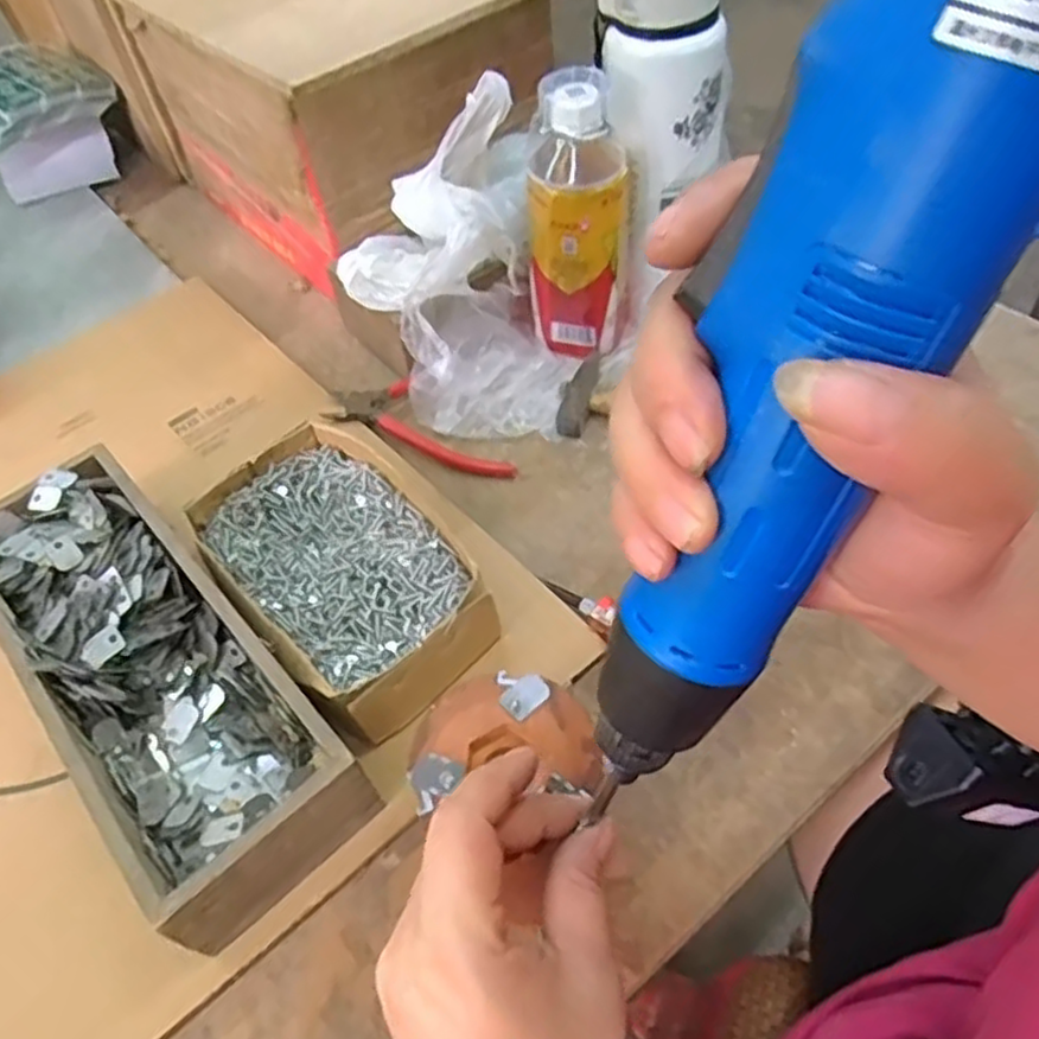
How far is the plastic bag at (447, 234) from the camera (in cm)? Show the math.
Opposite edges: (482, 74), (550, 437)
Actual size ≈ 25.9 cm
Size in the image = sqrt((550 - 482)^2 + (437 - 74)^2) = 369 px
Focal length ≈ 820 px
Depth = focal length * actual size / size in the image = 820 * 25.9 / 369 = 57.6 cm
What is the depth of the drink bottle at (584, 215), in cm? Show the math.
Opposite edges: (576, 69), (576, 359)
Actual size ≈ 19.7 cm
Size in the image = 359 - 69 = 290 px
Depth = focal length * actual size / size in the image = 820 * 19.7 / 290 = 55.7 cm
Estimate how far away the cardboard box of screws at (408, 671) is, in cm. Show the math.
Opposite edges: (250, 460), (437, 698)
Actual size ≈ 17.5 cm
Size in the image = sqrt((437 - 250)^2 + (698 - 460)^2) = 303 px
Depth = focal length * actual size / size in the image = 820 * 17.5 / 303 = 47.4 cm
